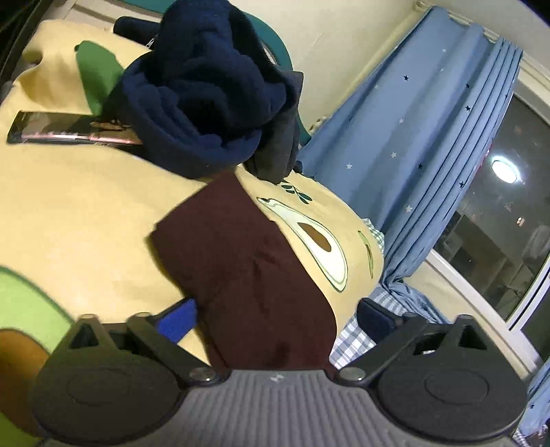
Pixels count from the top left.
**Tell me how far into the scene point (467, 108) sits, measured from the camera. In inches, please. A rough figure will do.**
35

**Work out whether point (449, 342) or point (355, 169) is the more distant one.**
point (355, 169)

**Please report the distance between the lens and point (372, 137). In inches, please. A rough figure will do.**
47

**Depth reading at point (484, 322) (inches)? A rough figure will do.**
38

